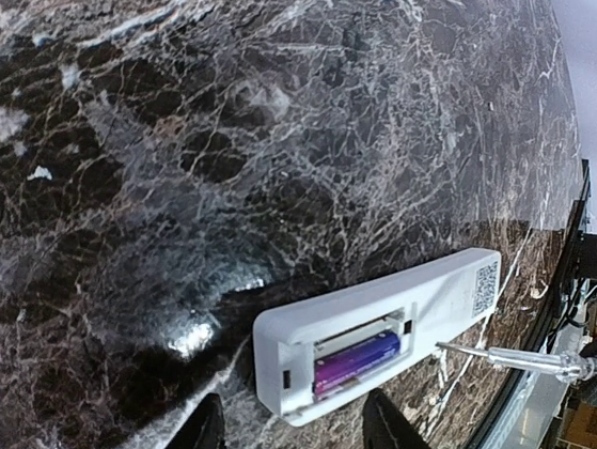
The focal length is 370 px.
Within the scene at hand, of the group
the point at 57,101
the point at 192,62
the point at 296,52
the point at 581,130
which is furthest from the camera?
the point at 581,130

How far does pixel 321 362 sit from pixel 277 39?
105 mm

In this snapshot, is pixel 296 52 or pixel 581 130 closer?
pixel 296 52

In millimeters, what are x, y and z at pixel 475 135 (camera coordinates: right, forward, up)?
(106, 197, 52)

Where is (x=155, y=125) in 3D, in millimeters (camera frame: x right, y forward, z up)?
(-38, 89, 26)

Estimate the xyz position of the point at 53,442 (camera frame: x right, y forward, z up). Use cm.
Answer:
(-6.9, 7.6, -6.3)

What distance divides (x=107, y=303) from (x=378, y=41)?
5.50 inches

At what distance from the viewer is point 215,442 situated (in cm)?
8.1

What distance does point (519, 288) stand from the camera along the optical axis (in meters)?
0.274

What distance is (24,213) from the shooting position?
71mm

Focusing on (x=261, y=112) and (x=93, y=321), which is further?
(x=261, y=112)

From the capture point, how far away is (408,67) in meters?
0.152

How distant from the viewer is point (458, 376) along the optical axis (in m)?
0.216

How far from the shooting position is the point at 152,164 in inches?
3.55

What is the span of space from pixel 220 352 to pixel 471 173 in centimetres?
16.8

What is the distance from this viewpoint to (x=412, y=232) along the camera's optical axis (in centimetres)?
16.2

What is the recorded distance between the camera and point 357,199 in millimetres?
138

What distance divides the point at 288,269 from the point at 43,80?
93mm

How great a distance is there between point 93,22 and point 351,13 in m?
0.098

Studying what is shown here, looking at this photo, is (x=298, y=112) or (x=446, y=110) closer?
(x=298, y=112)

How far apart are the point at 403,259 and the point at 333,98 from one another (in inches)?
3.03

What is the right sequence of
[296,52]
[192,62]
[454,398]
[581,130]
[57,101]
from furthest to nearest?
[581,130], [454,398], [296,52], [192,62], [57,101]

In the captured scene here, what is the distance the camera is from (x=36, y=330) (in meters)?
0.074
